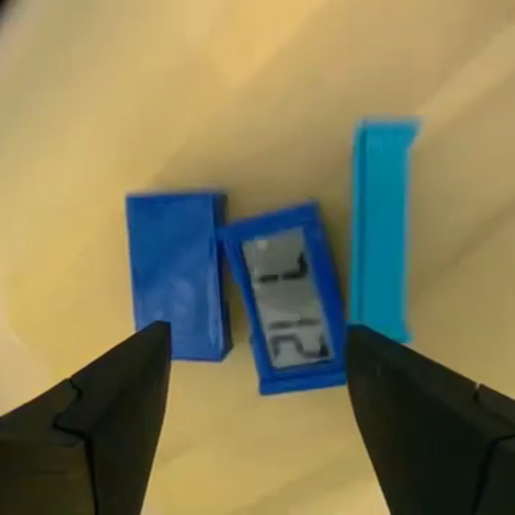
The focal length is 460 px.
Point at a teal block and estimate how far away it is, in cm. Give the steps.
Pixel: (382, 229)
Opposite edges: (350, 228), (406, 231)
Size in pixels = √((406 − 350)² + (231 − 228)²) = 56 px
Actual size ≈ 1.5 cm
Depth = focal length × actual size ÷ size in pixels = 460 × 1.5 ÷ 56 = 12.3 cm
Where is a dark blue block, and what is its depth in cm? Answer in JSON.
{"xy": [176, 273], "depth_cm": 16.5}
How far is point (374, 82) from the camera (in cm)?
15.4
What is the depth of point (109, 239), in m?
0.19
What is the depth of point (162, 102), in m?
0.18
